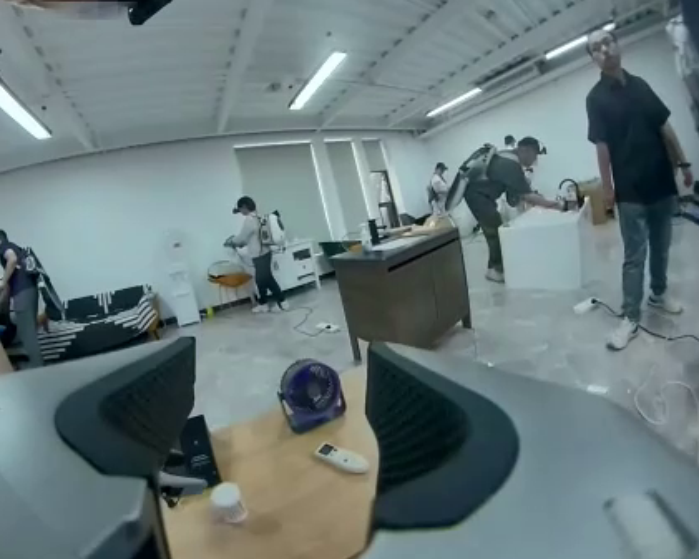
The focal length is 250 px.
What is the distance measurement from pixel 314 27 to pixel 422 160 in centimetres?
418.1

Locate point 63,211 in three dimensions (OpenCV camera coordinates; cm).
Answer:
(-362.8, -66.4, 181.1)

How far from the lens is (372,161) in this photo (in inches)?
190.24

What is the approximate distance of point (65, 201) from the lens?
1.80 metres

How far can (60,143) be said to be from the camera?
58.33 inches

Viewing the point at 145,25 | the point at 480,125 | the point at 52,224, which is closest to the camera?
the point at 145,25

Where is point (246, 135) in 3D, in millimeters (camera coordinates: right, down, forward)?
(-1558, -2265, 3253)

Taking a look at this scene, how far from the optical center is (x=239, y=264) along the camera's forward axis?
3254 millimetres

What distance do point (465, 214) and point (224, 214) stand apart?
498.7 cm

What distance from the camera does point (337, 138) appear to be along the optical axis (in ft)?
14.14

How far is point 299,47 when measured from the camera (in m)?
1.81

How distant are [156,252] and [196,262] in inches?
22.54

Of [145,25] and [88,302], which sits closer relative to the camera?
[145,25]

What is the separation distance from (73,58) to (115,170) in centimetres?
180.2

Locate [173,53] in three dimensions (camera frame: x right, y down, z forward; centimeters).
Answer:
(-145.8, -195.7, 123.9)

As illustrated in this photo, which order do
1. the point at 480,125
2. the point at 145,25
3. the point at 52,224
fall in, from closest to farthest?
the point at 145,25, the point at 52,224, the point at 480,125

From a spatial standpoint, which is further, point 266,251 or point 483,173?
point 266,251

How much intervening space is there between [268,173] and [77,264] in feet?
10.43

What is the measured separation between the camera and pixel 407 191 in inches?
201.72

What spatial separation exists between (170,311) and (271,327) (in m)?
1.60

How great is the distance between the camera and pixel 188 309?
282.2cm

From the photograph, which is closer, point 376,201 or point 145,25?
point 145,25

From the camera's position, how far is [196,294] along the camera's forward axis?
3055mm
